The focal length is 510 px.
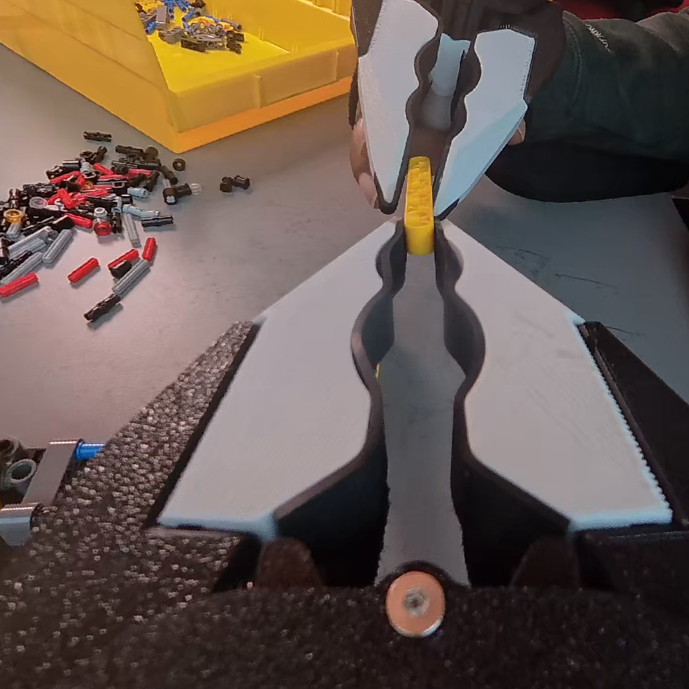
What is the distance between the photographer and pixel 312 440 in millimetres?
78

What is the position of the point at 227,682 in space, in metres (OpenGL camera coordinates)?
(-0.010, -0.030, -0.053)

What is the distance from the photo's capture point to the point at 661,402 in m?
0.07

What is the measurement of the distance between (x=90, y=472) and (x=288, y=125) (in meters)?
0.36

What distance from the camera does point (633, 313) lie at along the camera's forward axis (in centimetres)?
26.8

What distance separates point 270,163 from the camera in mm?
353

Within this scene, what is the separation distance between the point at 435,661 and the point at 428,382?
18.8 centimetres

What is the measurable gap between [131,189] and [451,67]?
0.20 m

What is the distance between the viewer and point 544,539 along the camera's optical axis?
2.63 inches

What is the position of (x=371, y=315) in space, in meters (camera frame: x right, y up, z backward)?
(0.006, 0.006, -0.099)

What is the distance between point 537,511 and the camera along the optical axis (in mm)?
66

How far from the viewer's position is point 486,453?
72mm

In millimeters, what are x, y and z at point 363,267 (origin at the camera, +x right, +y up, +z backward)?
(5, 18, -112)

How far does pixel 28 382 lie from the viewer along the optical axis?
9.36 inches

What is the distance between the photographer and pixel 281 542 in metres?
0.07
